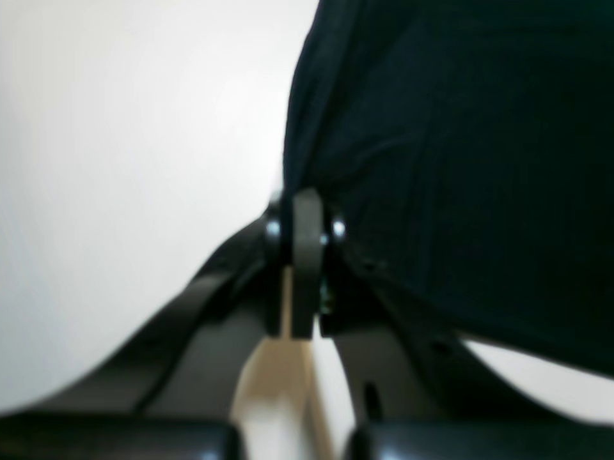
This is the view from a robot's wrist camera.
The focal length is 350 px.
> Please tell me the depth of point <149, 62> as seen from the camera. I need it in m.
Approx. 0.186m
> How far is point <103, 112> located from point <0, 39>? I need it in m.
Approx. 0.095m
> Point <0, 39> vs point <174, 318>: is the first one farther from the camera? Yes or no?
Yes
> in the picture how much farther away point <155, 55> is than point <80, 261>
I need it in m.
Approx. 0.028m
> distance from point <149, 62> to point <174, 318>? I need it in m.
Approx. 0.172m
